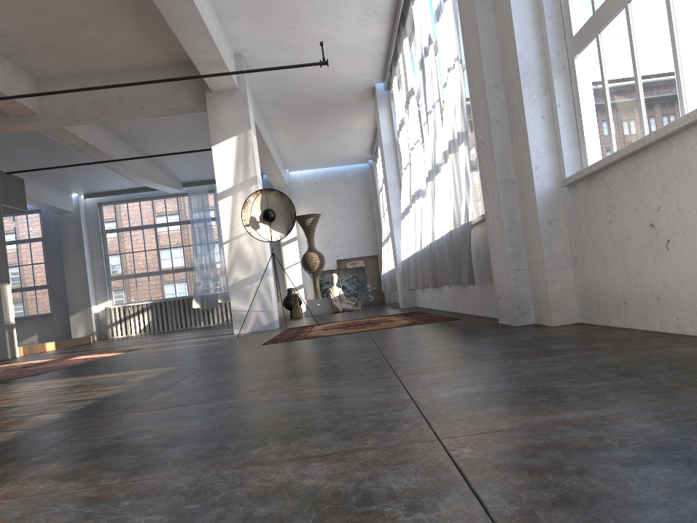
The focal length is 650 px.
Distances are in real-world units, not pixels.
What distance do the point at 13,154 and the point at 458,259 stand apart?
11010 millimetres

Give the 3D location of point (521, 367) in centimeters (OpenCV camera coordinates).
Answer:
(63, 39, 232)

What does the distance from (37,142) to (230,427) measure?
12.4 m

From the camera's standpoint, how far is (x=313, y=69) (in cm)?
1036

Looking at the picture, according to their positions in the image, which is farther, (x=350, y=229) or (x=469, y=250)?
(x=350, y=229)

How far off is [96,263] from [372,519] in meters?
18.5

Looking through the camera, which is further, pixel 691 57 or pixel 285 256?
pixel 285 256

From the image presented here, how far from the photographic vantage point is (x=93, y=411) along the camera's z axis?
2710mm

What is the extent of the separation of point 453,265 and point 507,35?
83.3 inches

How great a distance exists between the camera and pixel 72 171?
15.2 meters

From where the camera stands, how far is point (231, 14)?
813cm

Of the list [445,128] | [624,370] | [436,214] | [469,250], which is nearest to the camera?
[624,370]

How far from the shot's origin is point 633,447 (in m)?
1.15

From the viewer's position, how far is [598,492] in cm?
94

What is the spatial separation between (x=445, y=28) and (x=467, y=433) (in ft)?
16.6

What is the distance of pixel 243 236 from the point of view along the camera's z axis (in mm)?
9282

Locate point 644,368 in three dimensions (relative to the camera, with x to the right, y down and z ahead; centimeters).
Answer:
(92, 33, 195)

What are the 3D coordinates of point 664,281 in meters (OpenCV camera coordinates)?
(1.39, 0.09, 2.78)

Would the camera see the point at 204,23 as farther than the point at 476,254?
Yes

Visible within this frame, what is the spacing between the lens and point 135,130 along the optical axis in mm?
12567

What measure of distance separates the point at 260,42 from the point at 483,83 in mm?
5485

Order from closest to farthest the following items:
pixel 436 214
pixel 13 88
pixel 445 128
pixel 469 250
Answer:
pixel 469 250, pixel 445 128, pixel 436 214, pixel 13 88

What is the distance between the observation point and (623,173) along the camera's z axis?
10.0ft
